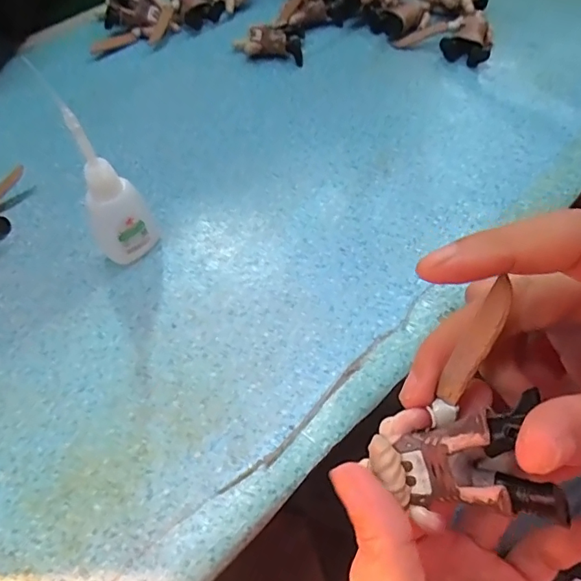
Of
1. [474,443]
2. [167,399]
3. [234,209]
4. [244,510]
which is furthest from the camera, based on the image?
[234,209]

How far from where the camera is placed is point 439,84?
0.371m

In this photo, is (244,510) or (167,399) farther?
(167,399)

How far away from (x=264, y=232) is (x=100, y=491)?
0.549ft

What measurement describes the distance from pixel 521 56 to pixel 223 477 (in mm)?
395

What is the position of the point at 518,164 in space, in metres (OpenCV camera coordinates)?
(0.156, -0.086, 0.326)

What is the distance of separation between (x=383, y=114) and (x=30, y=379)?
0.946ft

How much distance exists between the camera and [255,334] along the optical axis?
259 mm

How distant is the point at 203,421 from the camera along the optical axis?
234mm

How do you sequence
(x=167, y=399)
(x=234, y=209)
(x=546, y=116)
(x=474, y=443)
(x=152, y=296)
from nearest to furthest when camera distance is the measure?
(x=474, y=443), (x=167, y=399), (x=152, y=296), (x=234, y=209), (x=546, y=116)

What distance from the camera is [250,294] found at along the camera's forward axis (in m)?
0.273

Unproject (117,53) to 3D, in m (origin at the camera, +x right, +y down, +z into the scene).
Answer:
(-0.146, -0.200, 0.402)

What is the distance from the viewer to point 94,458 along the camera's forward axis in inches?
8.82

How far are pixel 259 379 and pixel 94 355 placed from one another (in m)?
0.090

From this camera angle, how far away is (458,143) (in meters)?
0.333

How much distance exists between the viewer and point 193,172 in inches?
12.94

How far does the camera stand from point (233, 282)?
0.278 meters

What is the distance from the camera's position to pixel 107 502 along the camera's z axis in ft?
0.702

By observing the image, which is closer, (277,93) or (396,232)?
(396,232)

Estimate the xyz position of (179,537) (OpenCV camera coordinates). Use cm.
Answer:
(-4.8, 10.7, 20.6)

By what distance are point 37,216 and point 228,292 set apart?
0.139m

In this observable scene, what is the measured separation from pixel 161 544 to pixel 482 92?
0.372m
